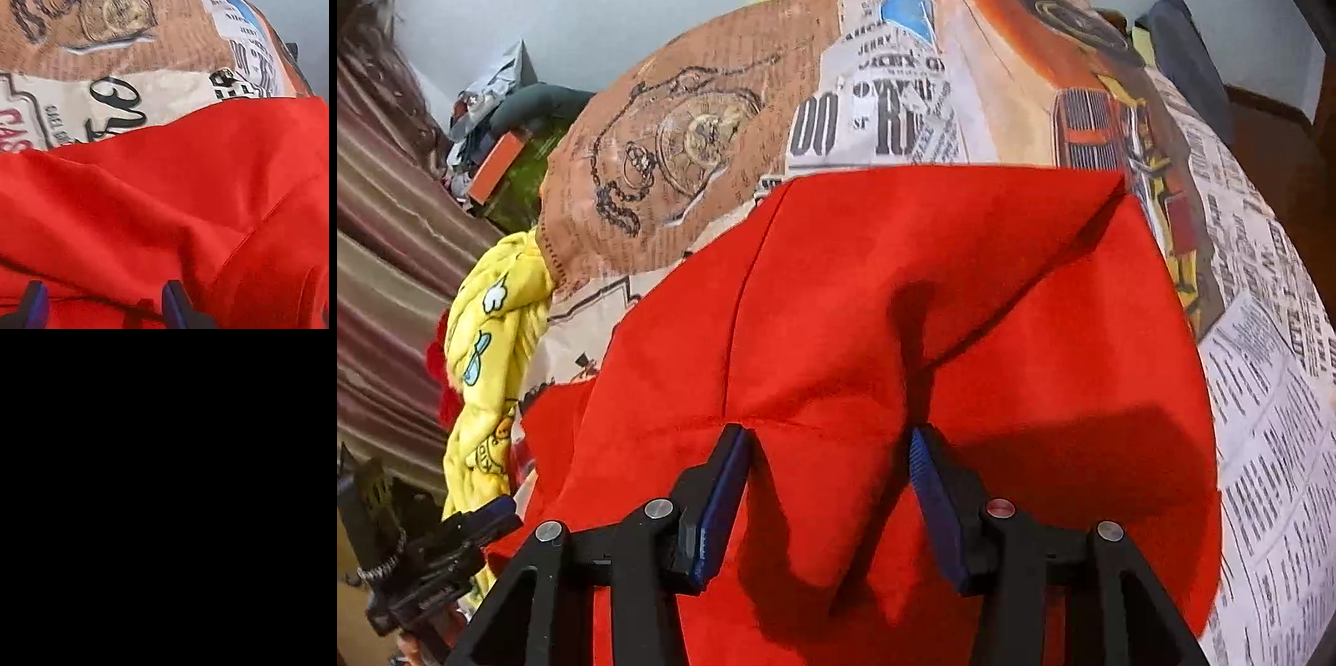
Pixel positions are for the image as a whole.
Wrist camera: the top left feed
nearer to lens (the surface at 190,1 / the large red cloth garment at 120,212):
the large red cloth garment at 120,212
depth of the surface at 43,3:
33.8 centimeters
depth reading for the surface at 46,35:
35.2 centimeters
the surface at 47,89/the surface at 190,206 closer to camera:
the surface at 190,206
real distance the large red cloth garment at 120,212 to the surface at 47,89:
24.3 centimeters
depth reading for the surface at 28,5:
32.4 centimeters
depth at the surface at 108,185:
17.8 centimeters
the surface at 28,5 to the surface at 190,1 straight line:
28.3 centimeters
